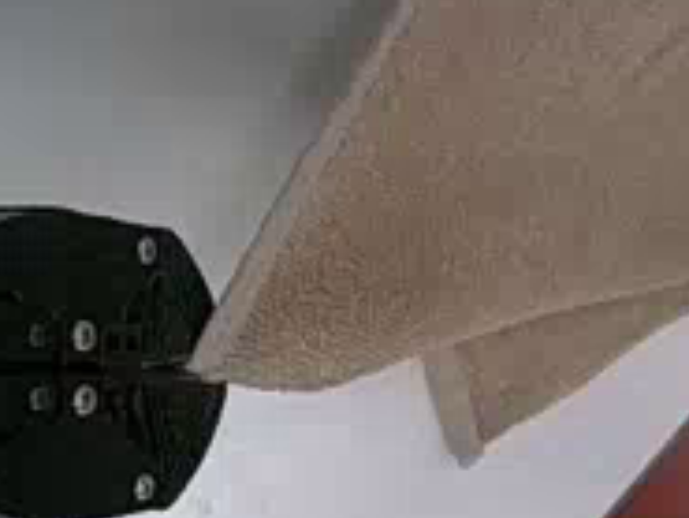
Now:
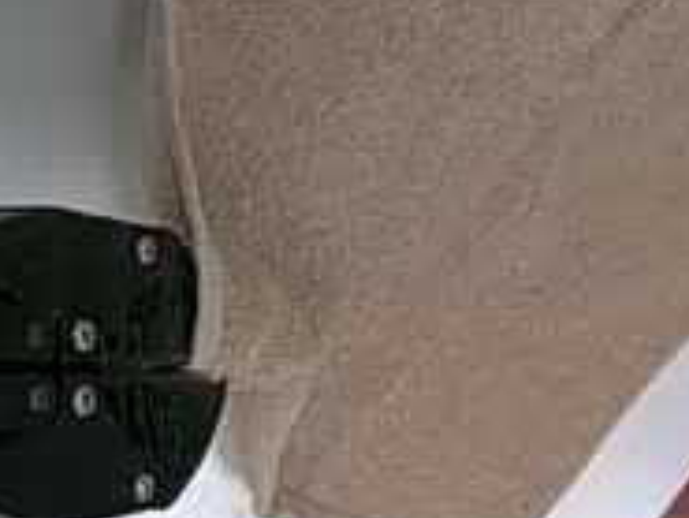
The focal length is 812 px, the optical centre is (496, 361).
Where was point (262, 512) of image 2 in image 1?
hidden
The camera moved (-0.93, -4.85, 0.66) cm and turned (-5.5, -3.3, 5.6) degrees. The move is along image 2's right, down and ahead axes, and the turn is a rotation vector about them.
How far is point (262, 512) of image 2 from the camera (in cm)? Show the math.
In image 1: hidden, so can't triangulate
Depth ≈ 30.5 cm
